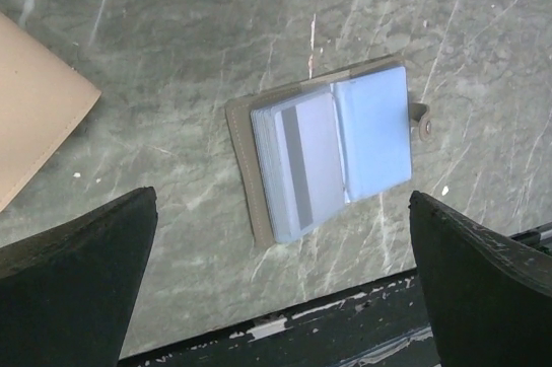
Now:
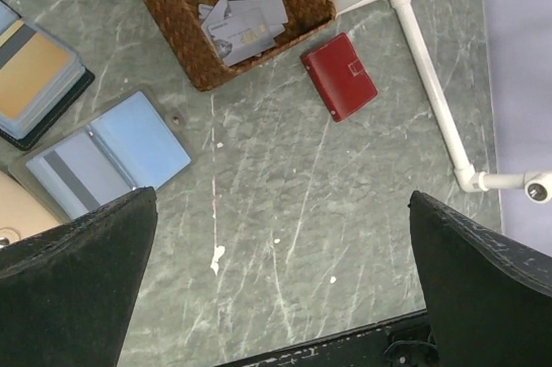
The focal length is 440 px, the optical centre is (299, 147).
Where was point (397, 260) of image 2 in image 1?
[516, 168]
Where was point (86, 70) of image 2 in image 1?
out of view
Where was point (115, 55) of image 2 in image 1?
out of view
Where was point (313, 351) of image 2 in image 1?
[408, 282]
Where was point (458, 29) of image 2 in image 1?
out of view
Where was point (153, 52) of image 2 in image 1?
out of view
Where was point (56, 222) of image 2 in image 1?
[36, 66]
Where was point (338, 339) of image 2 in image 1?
hidden
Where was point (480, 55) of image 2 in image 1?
out of view
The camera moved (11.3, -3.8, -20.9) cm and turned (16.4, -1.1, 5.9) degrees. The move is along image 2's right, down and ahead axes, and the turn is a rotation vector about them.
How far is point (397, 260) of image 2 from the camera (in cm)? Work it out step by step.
Same point in image 1: (516, 168)
Lens distortion: small
With the camera's turn undone = (516, 168) rotated by (-16.4, 1.1, -5.9) degrees = (546, 275)
Disparity in x = 546 − 397 = 149 px
Pixels from centre = 546 − 299 = 247 px
Depth = (focal length × move right − pixels from centre × move ahead) / disparity = (440 × 11.3 − 247 × (-20.9)) / 149 = (4972 − (-5162.3)) / 149 = 10134.3 / 149 = 68.0 cm
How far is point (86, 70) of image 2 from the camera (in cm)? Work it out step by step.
Same point in image 1: out of view, so can't triangulate
Estimated depth ≈ 45.0 cm
